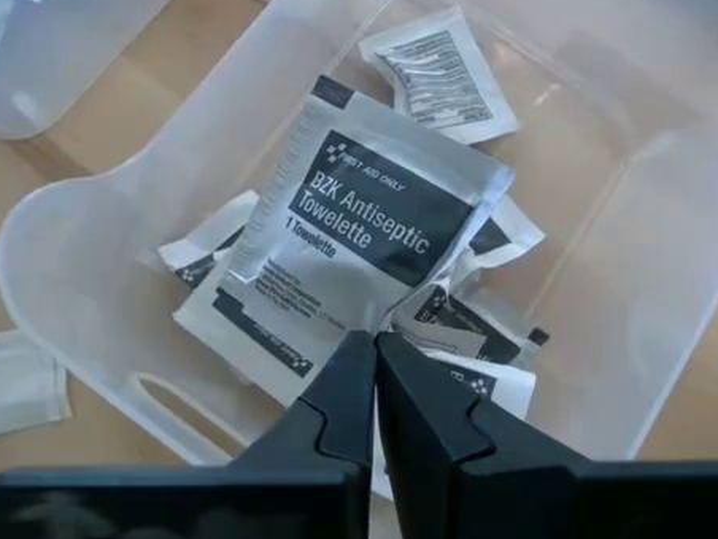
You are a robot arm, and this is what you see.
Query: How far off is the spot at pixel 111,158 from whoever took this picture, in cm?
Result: 19.4cm.
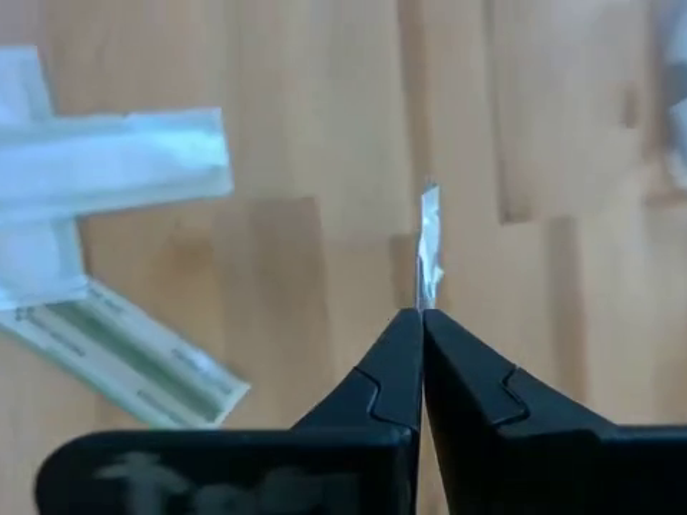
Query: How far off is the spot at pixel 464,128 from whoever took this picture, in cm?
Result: 21.2cm.
